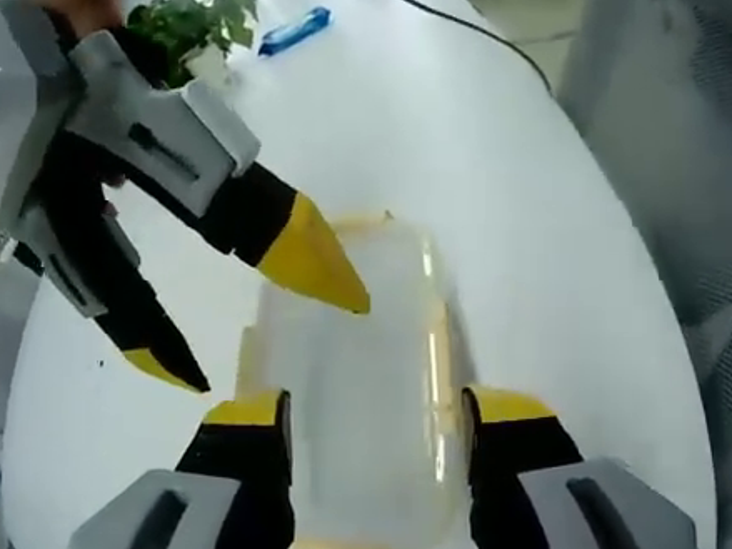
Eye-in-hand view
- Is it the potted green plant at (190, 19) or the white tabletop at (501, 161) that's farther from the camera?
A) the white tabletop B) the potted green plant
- B) the potted green plant
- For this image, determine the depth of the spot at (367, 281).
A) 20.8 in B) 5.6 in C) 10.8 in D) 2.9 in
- C) 10.8 in
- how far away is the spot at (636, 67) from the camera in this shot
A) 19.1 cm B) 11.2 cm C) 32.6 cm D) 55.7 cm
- A) 19.1 cm
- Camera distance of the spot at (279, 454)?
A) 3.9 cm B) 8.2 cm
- B) 8.2 cm
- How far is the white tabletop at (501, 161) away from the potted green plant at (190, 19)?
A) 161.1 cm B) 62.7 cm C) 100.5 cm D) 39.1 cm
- B) 62.7 cm
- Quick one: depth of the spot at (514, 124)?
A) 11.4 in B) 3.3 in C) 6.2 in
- A) 11.4 in
